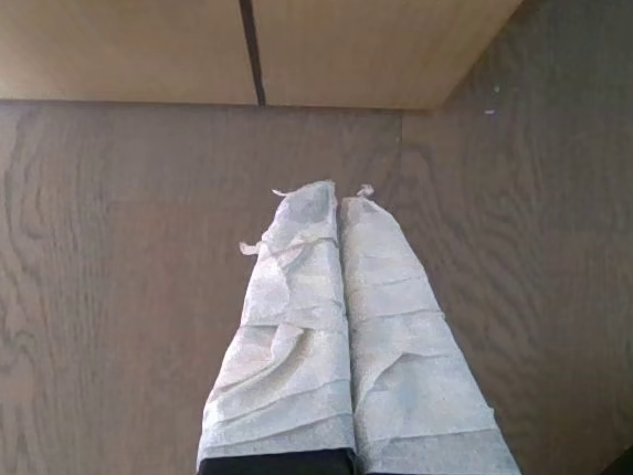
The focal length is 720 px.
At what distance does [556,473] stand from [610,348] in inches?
4.72

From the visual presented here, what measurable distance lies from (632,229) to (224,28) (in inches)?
16.45

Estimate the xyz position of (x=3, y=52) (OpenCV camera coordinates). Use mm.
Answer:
(-232, -137, 518)

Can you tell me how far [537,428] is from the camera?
0.647 m

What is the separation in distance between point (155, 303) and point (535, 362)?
341 millimetres

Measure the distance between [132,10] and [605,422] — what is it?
522 millimetres

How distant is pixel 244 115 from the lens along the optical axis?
0.654 meters

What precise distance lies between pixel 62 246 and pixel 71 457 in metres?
0.189

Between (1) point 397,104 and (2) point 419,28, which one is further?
(1) point 397,104

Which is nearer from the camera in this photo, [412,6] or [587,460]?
[412,6]

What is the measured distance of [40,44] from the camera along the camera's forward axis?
50.1cm

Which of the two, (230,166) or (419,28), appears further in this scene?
(230,166)

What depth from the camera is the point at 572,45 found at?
678 millimetres

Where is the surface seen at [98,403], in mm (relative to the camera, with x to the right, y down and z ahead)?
(-195, 148, 629)

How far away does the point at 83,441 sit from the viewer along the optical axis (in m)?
0.626

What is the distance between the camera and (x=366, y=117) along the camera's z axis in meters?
0.661

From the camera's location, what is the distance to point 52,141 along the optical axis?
643mm

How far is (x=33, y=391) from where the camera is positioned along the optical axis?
62.7cm

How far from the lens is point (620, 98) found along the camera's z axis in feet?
2.220

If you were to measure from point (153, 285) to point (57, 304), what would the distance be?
8.8 cm

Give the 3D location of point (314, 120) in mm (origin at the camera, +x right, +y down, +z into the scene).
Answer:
(-3, -106, 657)
